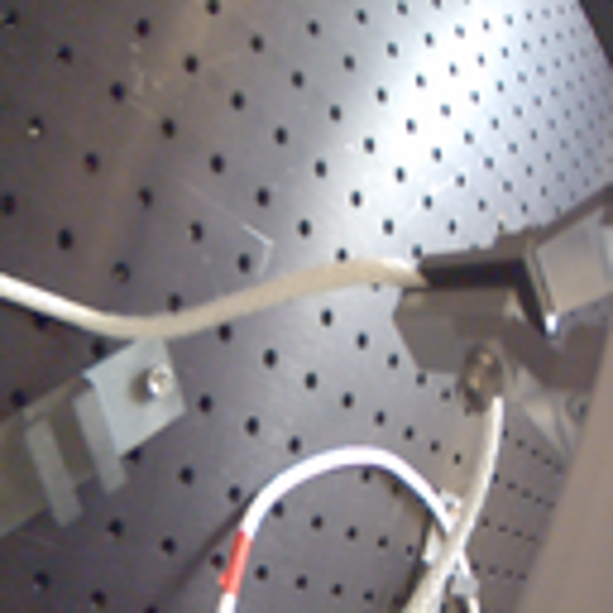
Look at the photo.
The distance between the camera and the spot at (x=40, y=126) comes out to 17.3 cm.
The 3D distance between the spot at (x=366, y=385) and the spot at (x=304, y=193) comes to 8.2 cm.
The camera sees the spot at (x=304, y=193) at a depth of 23.9 cm.
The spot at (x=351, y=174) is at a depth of 25.6 cm.
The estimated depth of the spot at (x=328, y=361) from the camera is 24.9 cm.
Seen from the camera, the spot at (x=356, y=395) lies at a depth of 26.0 cm.
